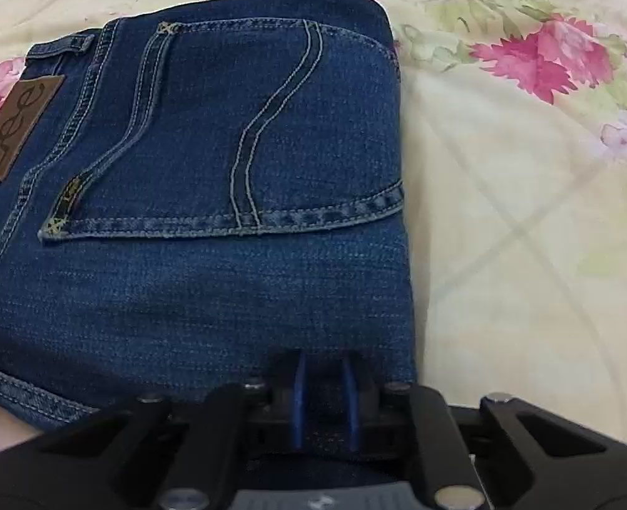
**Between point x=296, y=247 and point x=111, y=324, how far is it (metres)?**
0.066 metres

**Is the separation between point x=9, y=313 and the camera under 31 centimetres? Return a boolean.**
true

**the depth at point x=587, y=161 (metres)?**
0.195 metres

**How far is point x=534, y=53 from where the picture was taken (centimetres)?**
24.6 centimetres

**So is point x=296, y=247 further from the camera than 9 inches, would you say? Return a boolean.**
false

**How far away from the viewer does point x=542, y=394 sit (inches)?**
5.5 inches

